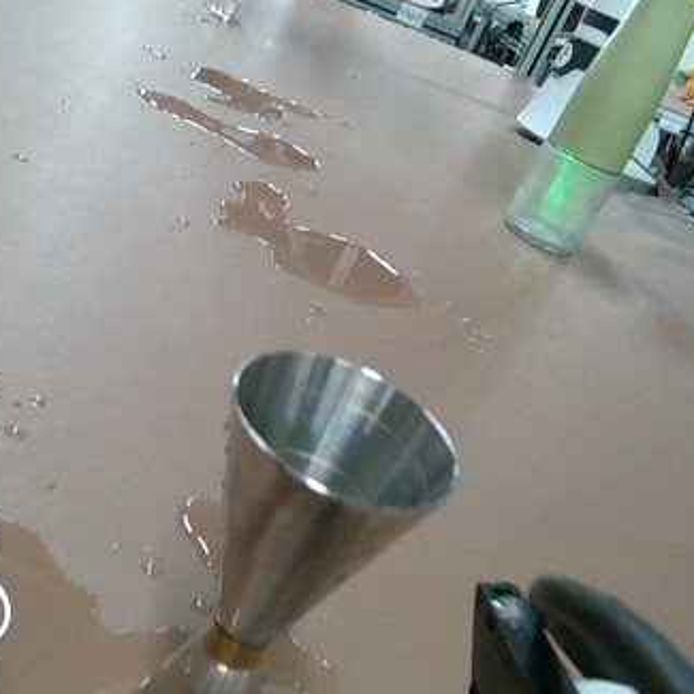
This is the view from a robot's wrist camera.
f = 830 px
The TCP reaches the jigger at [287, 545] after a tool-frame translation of one centimetre right, two centimetres up and one centimetre back.
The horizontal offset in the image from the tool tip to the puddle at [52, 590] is six centimetres left.
